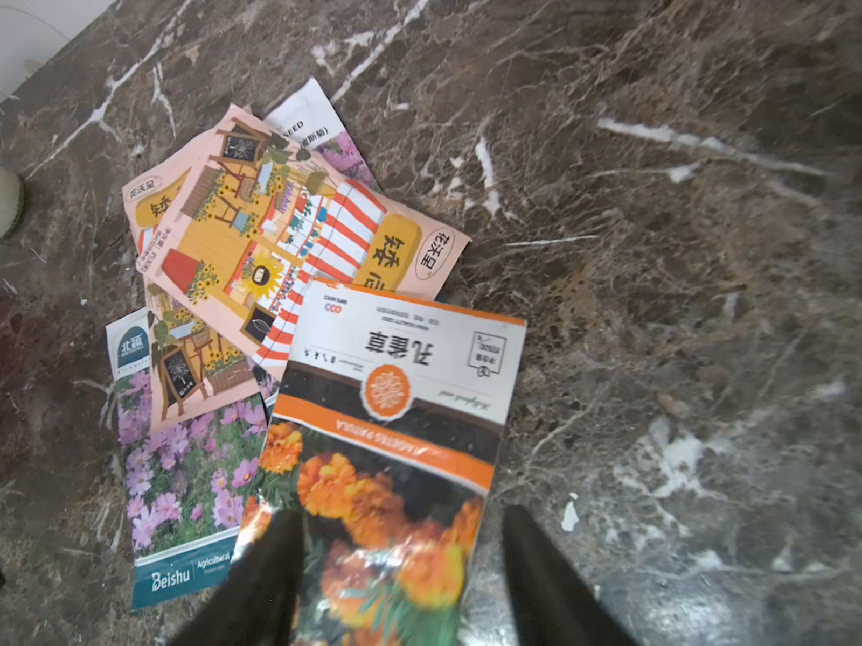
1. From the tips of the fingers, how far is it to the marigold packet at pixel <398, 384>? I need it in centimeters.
Approximately 8.3 cm
